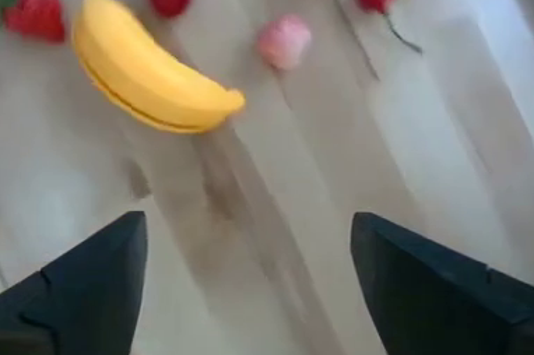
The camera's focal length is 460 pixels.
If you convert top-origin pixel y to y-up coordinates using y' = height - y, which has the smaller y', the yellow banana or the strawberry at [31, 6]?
the yellow banana

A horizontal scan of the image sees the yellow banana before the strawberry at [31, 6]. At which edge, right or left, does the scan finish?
left

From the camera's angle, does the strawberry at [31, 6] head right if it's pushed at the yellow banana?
yes

